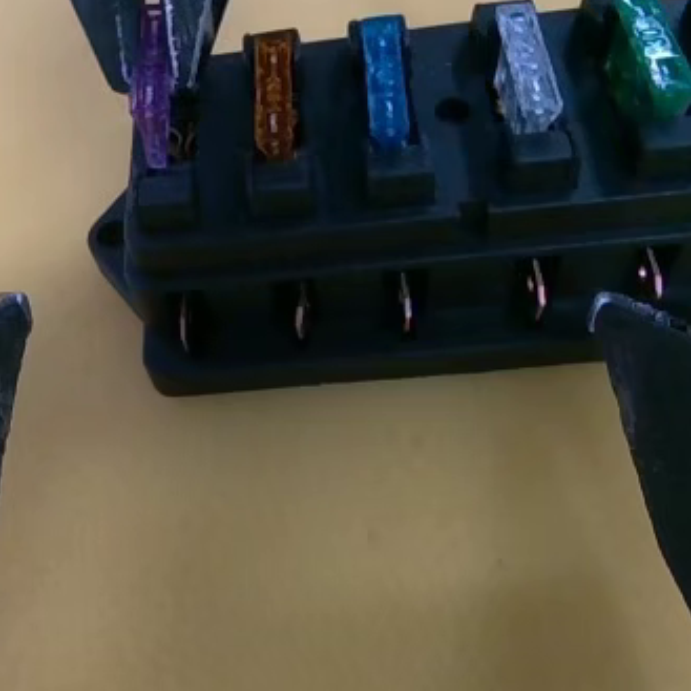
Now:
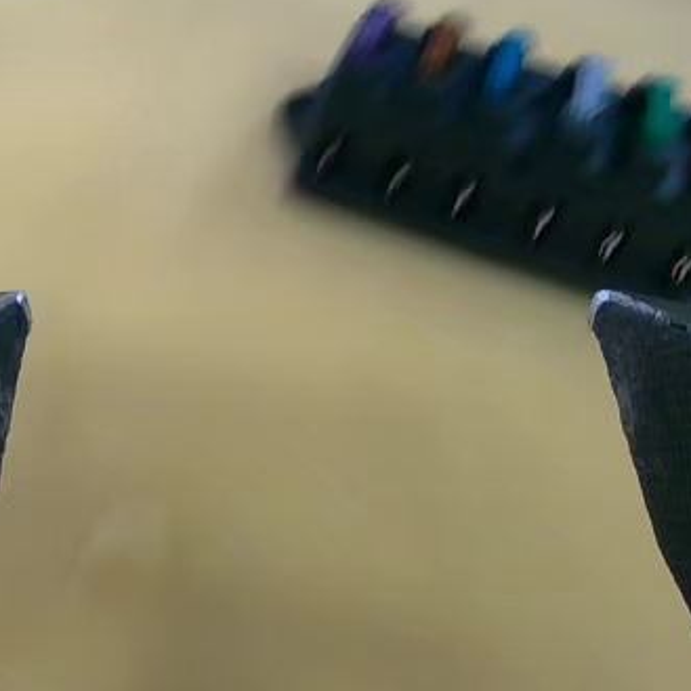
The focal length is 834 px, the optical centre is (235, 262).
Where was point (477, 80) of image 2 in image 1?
moved
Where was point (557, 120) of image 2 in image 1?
moved
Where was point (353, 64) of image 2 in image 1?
moved
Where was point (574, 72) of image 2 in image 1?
moved
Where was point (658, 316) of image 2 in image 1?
on the gripper
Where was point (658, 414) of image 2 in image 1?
on the gripper
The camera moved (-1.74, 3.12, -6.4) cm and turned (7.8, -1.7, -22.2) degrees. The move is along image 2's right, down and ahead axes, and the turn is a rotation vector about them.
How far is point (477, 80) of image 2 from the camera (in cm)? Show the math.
Match in image 1: it moved, so can't triangulate
Estimated depth ≈ 18.4 cm
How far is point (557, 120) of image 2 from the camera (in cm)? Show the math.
Match in image 1: it moved, so can't triangulate
Estimated depth ≈ 17.9 cm
